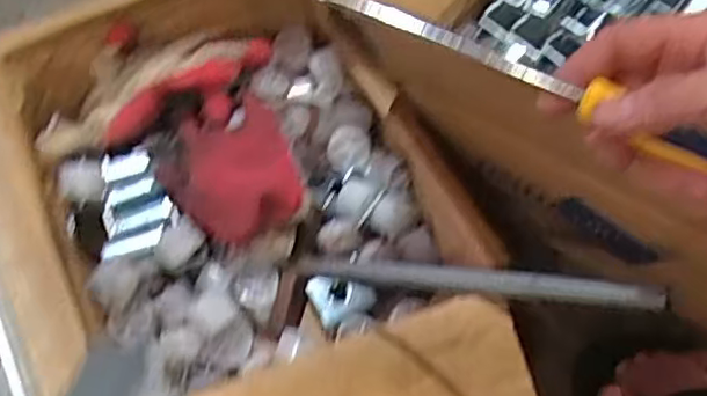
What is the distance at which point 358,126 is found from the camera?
0.628m

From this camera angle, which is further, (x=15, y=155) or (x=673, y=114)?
(x=15, y=155)

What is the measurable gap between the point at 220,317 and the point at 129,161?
15.8 cm

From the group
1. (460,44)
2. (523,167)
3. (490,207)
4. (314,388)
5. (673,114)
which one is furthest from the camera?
(490,207)

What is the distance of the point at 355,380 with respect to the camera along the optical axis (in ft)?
1.618

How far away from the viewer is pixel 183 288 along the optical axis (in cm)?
59.6

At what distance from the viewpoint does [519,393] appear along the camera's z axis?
504mm

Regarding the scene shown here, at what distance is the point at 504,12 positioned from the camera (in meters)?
0.618

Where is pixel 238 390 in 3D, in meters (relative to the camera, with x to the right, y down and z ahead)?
(-0.074, 0.123, 0.479)

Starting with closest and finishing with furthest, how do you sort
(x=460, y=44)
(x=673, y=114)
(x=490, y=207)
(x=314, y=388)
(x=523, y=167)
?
1. (x=673, y=114)
2. (x=460, y=44)
3. (x=314, y=388)
4. (x=523, y=167)
5. (x=490, y=207)

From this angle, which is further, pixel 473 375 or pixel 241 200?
pixel 241 200

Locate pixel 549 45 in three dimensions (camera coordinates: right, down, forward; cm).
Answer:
(15.6, -12.1, 59.0)

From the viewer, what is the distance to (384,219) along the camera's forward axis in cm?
61.2

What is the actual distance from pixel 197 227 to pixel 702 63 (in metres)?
0.401

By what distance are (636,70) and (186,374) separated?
39.8cm

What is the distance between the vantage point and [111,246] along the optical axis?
60.2 centimetres

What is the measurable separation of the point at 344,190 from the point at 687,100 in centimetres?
36.5

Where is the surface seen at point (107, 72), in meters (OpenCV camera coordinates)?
(-0.214, -0.109, 0.647)

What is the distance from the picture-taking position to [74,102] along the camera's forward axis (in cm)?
63.2

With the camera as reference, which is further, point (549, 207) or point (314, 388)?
point (549, 207)

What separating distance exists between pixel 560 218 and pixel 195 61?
320mm

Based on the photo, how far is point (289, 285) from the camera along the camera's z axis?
0.601 meters

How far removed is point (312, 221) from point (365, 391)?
0.520ft
